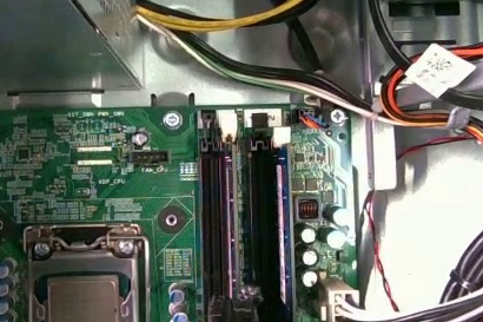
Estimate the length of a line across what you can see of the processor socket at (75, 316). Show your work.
Physical span ~ 3.0 cm
Endpoints: (46, 317), (119, 315)
Span in the image = sqrt((119 - 46)**2 + (317 - 315)**2) = 73 px
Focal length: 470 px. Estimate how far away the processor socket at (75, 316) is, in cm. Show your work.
Depth = focal length * physical span / span in the image = 470 * 3.0 / 73 = 19.3 cm
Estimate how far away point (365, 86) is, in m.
0.215
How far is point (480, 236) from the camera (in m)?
0.161
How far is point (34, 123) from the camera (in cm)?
20.4
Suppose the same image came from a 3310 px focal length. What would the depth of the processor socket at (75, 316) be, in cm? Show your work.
Depth = focal length * physical span / span in the image = 3310 * 3.0 / 73 = 136.0 cm
